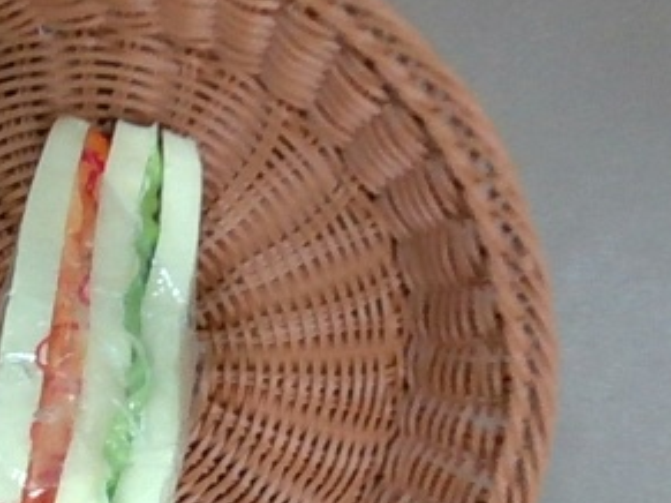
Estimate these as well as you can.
* **depth excess of the basket at x=411, y=181 over the sandwich at x=79, y=377 (centimetres):** 6.1
* **viewer distance to the spot at x=563, y=361 (centimetres):** 33.9
* **camera range to the spot at x=409, y=17 (centimetres):** 31.4
* **farther of the spot at x=31, y=305 and the spot at x=653, y=393:** spot at x=653, y=393
